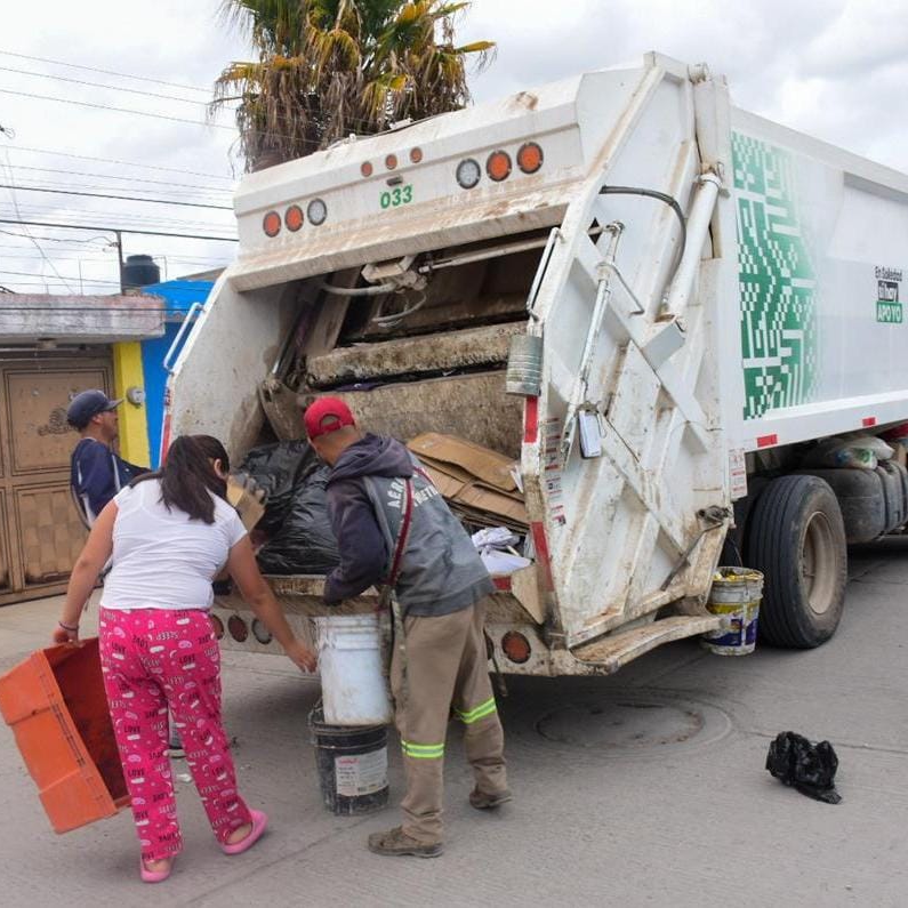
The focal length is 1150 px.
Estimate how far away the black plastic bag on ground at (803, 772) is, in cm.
410.9
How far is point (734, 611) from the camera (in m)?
5.062
